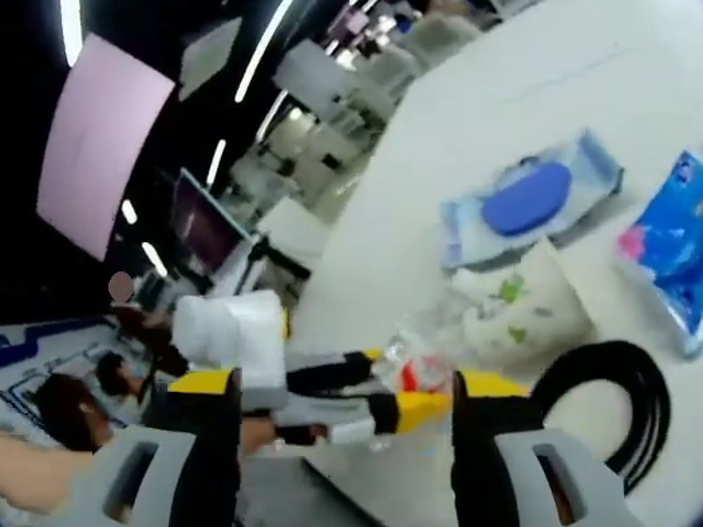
**Let me know the depth of point <280, 46>.
a. 4.04m b. 2.57m c. 1.63m**
a

**Let me know the depth of point <198, 207>.
a. 0.62m b. 0.36m**
a

**Let me know the depth of point <426, 104>.
a. 1.46m b. 0.69m c. 0.33m**
b

**Let me know the depth of point <324, 185>.
a. 2.49m b. 4.91m**
b

**Let me know the depth of point <288, 234>.
a. 1.06m b. 0.28m c. 2.04m d. 0.55m**
c

**Let me know the depth of point <513, 256>.
a. 0.37m b. 0.24m**
b

**What distance is point <291, 150> from the camera at?
a. 4.91m b. 9.10m c. 31.28m d. 16.88m**
a

**Taking depth into account, what's the distance between point <324, 185> and point <288, 234>?
a. 3.10m b. 4.78m**
a

